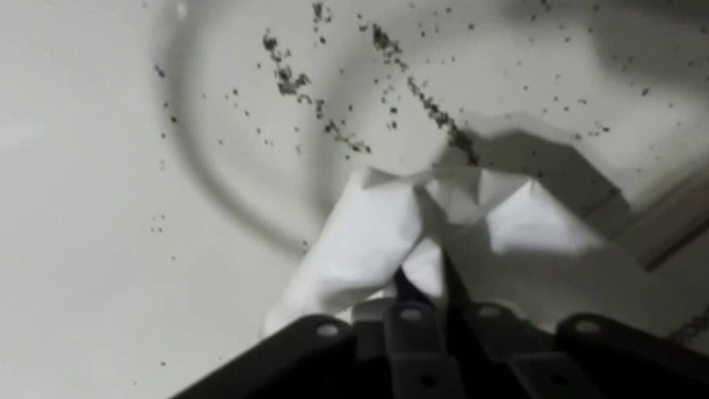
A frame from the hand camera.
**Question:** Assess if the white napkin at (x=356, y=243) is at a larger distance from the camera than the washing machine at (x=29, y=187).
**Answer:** no

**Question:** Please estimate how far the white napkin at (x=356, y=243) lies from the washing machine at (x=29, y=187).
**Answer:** 10.0 cm

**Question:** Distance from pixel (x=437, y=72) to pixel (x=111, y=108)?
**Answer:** 9.5 cm

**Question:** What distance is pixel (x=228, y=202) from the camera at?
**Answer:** 18.6 cm

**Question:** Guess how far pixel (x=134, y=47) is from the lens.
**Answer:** 16.0 cm

